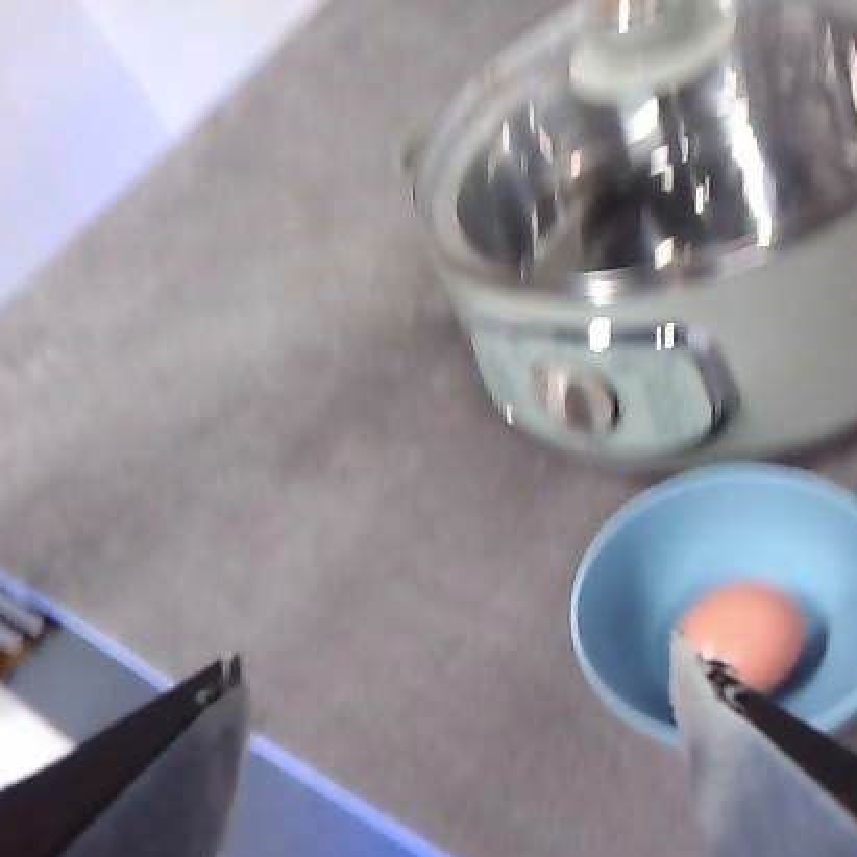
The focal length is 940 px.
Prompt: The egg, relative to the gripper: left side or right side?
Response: right

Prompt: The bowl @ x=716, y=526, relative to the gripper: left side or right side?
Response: right

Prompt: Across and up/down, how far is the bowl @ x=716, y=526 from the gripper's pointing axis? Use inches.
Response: right: 4.2 inches, then down: 3.3 inches

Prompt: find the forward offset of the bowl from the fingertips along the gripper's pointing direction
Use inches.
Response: 9.9 inches

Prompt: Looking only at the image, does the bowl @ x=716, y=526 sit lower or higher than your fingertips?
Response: higher

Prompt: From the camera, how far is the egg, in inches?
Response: 14.1 inches

